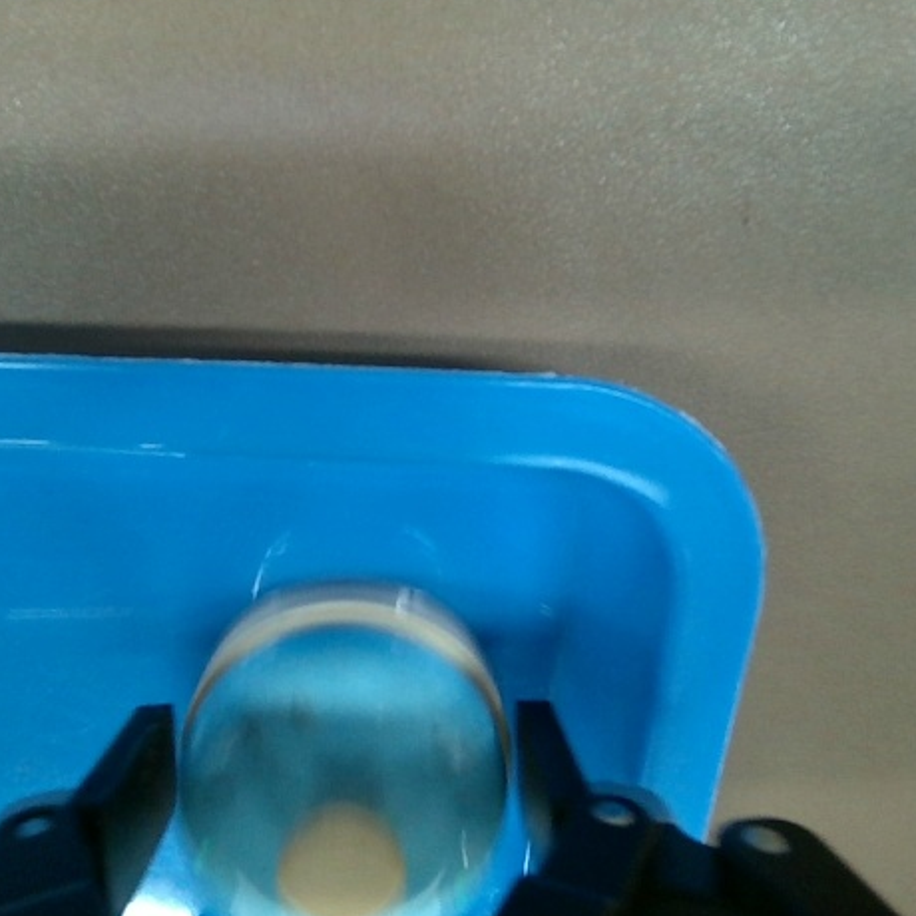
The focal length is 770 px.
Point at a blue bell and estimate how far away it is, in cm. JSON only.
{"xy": [347, 757], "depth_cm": 12.1}
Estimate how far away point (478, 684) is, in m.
0.135
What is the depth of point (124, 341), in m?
0.140
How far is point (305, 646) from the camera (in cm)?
13.1
